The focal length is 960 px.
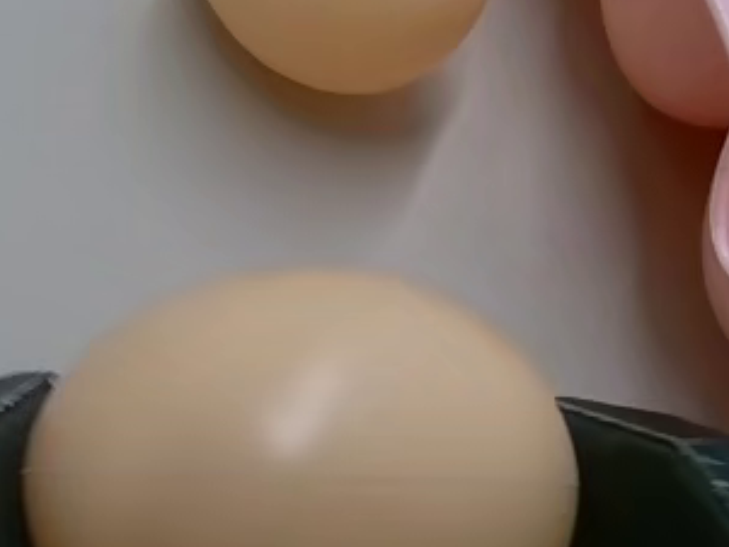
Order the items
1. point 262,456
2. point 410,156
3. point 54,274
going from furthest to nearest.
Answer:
point 410,156
point 54,274
point 262,456

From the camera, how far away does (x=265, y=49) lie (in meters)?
0.119

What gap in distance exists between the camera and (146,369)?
0.253 feet

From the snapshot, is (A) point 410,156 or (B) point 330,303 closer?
(B) point 330,303

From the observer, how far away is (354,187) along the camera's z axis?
0.426ft

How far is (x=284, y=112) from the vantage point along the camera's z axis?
0.133 m

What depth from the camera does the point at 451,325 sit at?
8.5 cm

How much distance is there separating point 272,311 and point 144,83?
6.1cm

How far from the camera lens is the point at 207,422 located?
0.239 feet

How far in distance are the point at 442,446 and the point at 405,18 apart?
5.8cm

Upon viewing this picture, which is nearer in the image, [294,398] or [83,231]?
[294,398]

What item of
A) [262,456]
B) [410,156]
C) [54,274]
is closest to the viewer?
[262,456]

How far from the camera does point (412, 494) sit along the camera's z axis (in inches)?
2.88

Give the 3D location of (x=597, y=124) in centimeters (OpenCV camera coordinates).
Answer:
(3.4, -2.2, 15.1)

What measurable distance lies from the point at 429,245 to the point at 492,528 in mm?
57

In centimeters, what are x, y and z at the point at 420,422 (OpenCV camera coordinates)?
(0.4, 1.2, 7.6)

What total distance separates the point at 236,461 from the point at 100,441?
0.012 m

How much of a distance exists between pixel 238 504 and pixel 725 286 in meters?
0.066

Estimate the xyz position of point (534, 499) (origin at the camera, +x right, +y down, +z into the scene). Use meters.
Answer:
(0.014, 0.019, 0.079)

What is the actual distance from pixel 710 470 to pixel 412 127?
7.4 cm

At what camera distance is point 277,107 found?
0.436 feet

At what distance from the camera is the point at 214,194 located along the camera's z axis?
12.2 centimetres

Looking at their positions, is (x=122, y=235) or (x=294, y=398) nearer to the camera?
(x=294, y=398)
